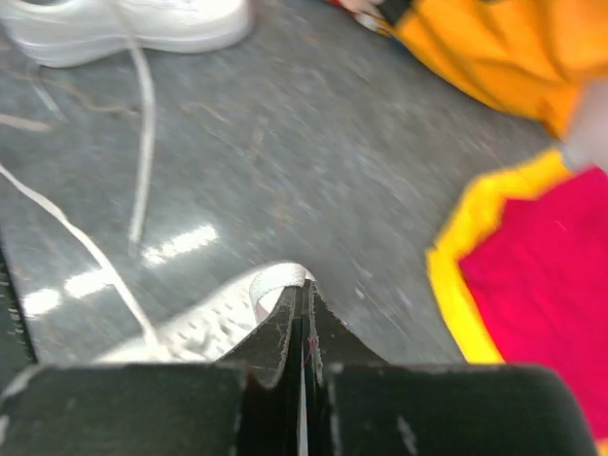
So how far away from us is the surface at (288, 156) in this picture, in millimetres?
Approximately 513 mm.

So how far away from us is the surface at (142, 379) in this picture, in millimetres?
Approximately 33 mm.

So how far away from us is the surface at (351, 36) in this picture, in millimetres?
Approximately 568 mm.

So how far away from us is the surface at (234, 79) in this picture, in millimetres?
Approximately 530 mm.

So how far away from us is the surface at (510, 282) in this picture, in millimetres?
Approximately 462 mm.

